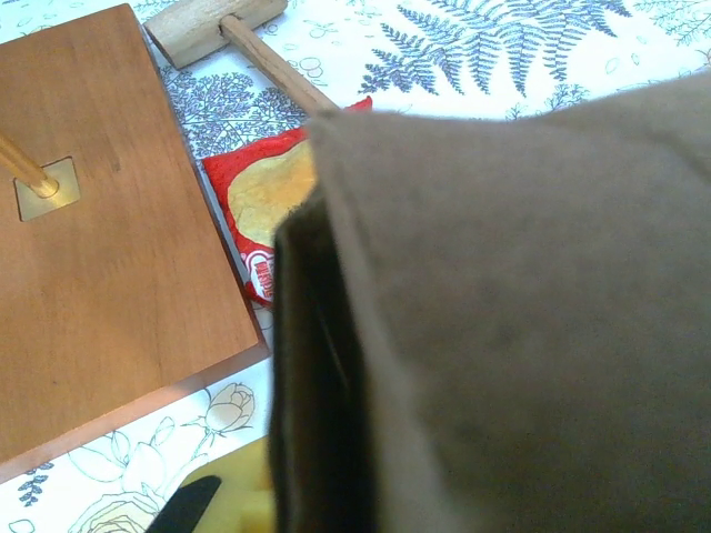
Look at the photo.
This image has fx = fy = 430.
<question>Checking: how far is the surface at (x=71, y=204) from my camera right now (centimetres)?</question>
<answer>17.9</answer>
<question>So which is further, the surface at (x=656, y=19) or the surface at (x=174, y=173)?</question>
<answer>surface at (x=656, y=19)</answer>
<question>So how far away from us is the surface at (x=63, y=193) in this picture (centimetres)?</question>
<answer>18.1</answer>
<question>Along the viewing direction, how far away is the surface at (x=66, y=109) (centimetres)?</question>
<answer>20.1</answer>
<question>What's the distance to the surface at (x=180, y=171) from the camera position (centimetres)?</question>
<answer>18.3</answer>
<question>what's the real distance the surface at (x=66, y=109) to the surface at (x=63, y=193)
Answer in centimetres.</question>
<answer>4.9</answer>
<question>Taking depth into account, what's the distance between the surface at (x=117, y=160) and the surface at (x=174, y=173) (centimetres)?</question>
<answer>2.9</answer>
